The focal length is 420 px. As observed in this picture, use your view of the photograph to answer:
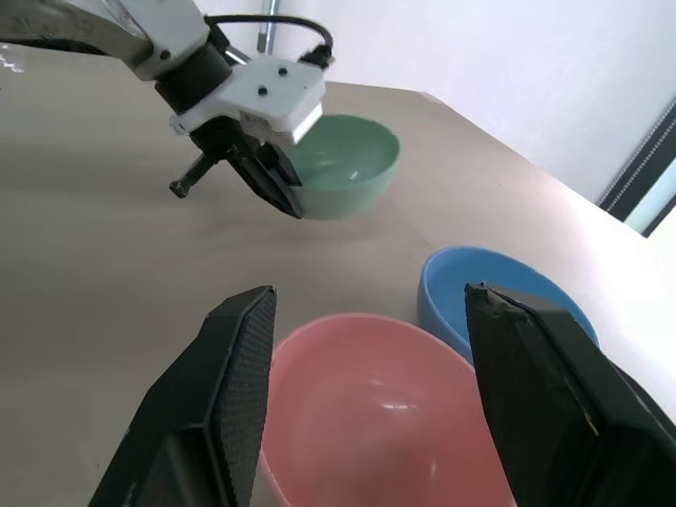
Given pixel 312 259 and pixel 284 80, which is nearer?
pixel 284 80

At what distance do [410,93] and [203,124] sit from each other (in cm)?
70.4

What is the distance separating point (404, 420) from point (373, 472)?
3.8 centimetres

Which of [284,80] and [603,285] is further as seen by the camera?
[603,285]

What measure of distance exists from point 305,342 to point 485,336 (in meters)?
0.15

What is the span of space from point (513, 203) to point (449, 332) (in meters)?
0.39

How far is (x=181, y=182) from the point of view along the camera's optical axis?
0.33 metres

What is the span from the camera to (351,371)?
0.26 m

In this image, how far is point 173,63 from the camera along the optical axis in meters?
0.26

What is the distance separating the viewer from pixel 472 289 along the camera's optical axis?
97 mm

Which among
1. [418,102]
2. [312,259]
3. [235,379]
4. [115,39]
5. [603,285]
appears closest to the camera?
[235,379]

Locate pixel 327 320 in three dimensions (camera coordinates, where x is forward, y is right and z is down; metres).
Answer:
(0.231, -0.002, 0.037)

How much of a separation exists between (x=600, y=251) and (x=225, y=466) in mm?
597

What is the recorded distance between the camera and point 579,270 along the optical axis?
0.47 meters

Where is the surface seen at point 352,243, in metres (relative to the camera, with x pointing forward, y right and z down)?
(0.391, 0.018, -0.009)

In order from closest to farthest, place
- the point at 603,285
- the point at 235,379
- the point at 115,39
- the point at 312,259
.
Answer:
the point at 235,379
the point at 115,39
the point at 312,259
the point at 603,285

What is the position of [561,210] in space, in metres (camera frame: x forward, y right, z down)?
(0.609, 0.337, -0.063)

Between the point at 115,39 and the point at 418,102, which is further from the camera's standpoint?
the point at 418,102

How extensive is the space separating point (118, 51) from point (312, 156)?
20.5 centimetres

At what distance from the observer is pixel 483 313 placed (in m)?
0.09

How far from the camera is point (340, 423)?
0.790ft

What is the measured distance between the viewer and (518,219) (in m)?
0.54

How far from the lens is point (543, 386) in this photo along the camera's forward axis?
0.212ft
